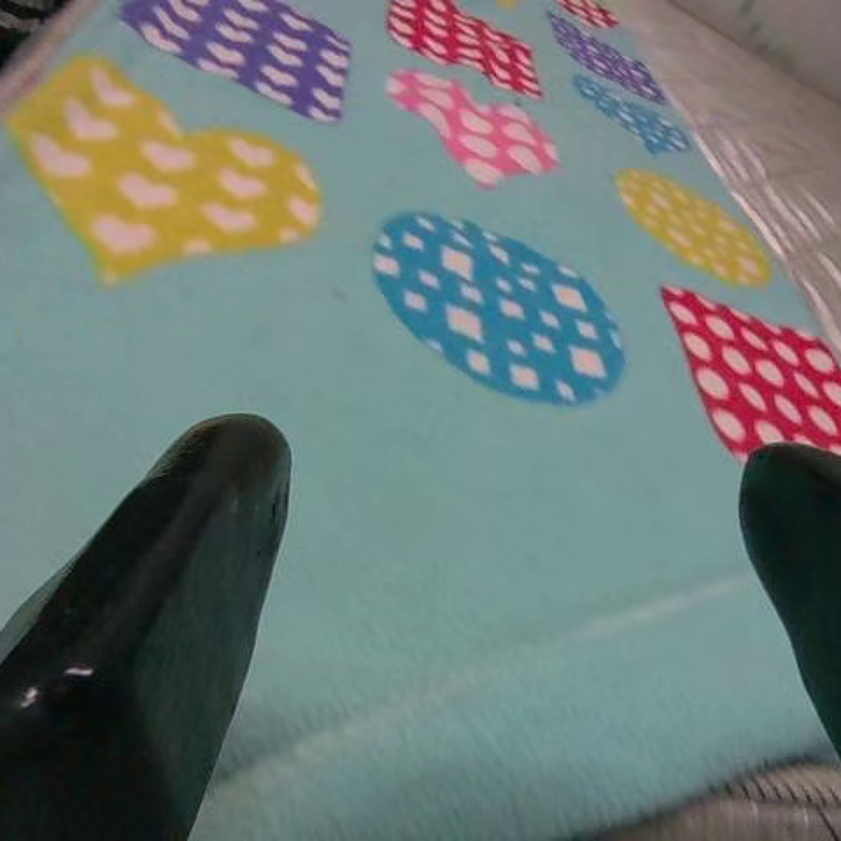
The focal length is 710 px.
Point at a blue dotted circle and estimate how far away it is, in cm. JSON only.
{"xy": [508, 314], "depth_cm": 32.8}
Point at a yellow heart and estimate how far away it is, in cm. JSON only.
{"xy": [684, 219], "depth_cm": 51.8}
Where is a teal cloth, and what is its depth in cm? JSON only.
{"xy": [521, 640], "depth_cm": 19.9}
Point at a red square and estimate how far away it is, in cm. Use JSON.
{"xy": [770, 381], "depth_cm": 40.8}
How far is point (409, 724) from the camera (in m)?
0.161
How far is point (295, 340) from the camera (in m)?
0.251
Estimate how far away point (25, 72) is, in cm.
27.9
